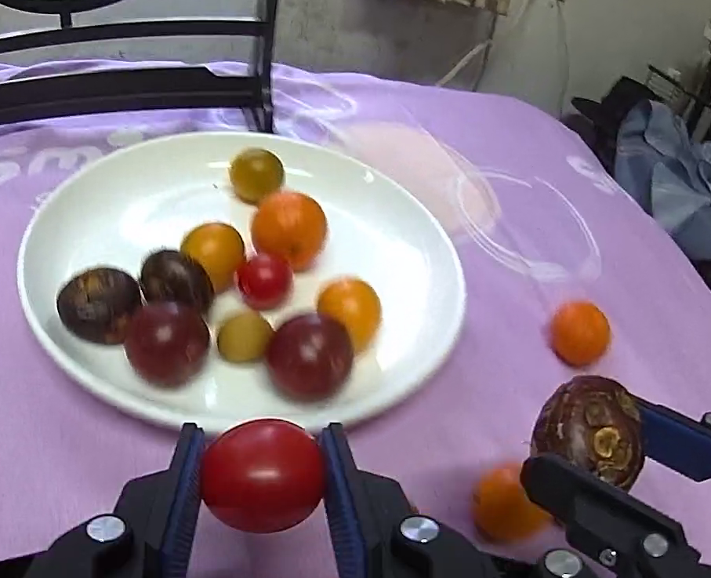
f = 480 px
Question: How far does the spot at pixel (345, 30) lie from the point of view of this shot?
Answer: 98.1 centimeters

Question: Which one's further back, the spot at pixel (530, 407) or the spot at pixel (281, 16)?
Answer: The spot at pixel (281, 16)

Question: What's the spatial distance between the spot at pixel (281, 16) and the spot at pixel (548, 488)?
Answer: 104.3 centimeters

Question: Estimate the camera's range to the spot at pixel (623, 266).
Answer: 40.0 centimeters

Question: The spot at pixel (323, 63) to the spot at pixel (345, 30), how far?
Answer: 9.6 centimeters

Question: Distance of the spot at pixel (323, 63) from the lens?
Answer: 102.7 centimeters

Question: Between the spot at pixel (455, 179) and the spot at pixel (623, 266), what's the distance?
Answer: 17.8 centimeters

